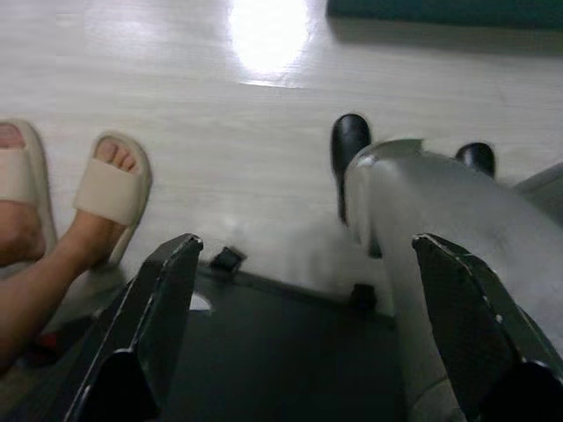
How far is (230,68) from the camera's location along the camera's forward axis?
598 millimetres

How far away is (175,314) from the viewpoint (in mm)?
87

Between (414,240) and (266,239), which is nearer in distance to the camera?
(414,240)

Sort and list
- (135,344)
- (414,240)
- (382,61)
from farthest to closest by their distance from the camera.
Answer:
(382,61) → (414,240) → (135,344)

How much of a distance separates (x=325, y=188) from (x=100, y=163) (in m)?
0.387

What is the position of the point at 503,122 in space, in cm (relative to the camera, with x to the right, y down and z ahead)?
(36.5, -14.8, 60.1)

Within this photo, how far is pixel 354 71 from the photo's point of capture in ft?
1.930

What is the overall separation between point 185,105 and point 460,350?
0.604 meters

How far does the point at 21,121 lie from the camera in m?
0.619

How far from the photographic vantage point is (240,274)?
0.664 m

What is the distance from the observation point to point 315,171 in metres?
0.634

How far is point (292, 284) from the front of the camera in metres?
0.686

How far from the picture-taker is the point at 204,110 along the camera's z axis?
0.610m

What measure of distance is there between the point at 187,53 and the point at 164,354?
0.606m

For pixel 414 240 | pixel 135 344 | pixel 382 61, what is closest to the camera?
pixel 135 344

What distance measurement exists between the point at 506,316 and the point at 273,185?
574mm

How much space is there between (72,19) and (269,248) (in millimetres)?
508

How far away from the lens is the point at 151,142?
0.621 m

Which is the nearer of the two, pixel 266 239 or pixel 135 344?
pixel 135 344

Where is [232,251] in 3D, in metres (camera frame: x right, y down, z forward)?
(-0.098, 0.074, 0.647)

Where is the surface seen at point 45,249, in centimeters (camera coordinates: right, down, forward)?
(-43.3, 7.0, 63.6)

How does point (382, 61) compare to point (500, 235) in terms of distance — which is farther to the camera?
point (382, 61)

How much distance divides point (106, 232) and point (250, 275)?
26.4 cm
